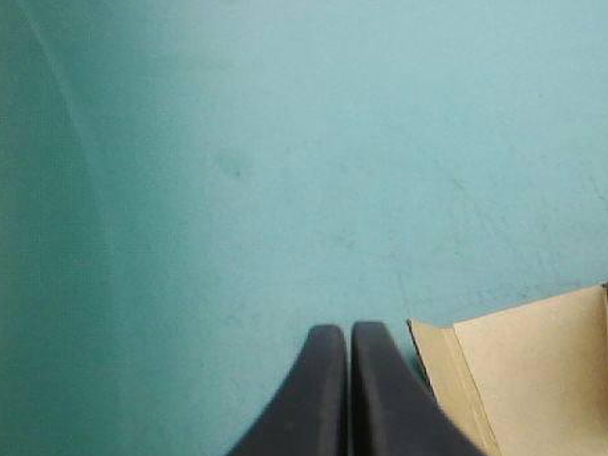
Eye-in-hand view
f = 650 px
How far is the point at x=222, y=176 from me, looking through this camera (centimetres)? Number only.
39.2
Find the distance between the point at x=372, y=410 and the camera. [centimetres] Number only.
8.7
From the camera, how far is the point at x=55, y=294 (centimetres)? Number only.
34.6
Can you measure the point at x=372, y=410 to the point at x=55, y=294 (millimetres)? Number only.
292
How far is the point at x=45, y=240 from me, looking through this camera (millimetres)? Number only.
358
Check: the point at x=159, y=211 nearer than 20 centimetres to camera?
No.
